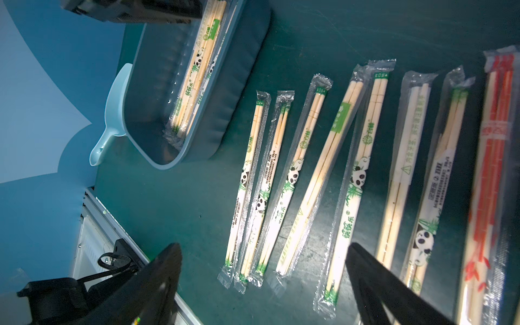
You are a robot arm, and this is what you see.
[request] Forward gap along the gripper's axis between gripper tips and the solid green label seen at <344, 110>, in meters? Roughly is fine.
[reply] Estimated 0.11 m.
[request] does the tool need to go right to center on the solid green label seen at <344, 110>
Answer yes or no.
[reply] yes
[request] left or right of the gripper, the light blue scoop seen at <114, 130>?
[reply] Easy: left.
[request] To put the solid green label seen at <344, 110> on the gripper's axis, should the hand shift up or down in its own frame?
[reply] Shift up.
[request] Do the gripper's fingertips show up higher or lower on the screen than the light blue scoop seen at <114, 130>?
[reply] In the image, the gripper's fingertips appear lower than the light blue scoop seen at <114, 130>.
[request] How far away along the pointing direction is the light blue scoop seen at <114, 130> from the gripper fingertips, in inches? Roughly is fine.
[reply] Roughly 11 in.
